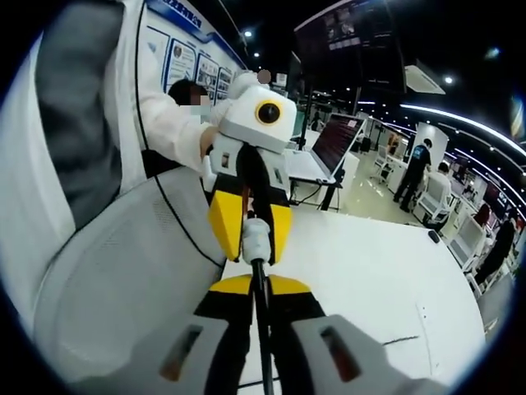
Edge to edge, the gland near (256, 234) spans 1.8 cm.
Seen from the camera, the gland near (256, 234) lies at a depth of 11.2 cm.
